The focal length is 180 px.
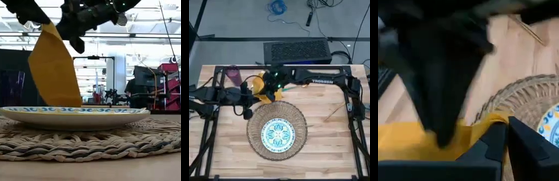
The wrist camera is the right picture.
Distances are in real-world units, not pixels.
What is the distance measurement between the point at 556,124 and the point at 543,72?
0.506ft

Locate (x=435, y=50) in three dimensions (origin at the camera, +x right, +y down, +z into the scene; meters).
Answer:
(-0.020, -0.024, 0.112)

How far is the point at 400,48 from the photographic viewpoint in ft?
0.398

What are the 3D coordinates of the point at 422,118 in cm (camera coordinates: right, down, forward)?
(-3.1, 1.9, 12.5)

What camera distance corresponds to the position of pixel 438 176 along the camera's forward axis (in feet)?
0.116

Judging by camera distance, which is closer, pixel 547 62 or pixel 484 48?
pixel 484 48

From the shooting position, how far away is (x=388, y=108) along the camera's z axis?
17.54 inches

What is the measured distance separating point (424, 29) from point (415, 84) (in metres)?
0.036

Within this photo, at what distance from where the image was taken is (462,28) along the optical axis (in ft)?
0.355

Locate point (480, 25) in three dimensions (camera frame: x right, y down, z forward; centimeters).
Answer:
(0.9, -4.3, 11.9)

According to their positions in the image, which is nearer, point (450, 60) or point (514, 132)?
point (514, 132)

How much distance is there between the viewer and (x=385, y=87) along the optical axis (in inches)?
19.17

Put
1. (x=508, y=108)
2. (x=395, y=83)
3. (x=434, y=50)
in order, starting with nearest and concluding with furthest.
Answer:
(x=434, y=50), (x=508, y=108), (x=395, y=83)

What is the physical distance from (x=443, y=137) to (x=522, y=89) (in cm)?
31.7

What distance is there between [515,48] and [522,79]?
12.3 cm

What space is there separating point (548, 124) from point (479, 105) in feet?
0.507

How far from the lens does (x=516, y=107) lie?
37.6cm

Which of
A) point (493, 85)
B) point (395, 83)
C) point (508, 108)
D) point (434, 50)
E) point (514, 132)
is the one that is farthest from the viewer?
point (395, 83)

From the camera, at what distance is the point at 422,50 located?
11.6 centimetres

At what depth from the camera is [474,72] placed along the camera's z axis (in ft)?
0.448

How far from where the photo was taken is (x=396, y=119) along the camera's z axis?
1.375ft

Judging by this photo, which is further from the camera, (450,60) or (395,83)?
(395,83)

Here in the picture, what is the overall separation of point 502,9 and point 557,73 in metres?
0.365
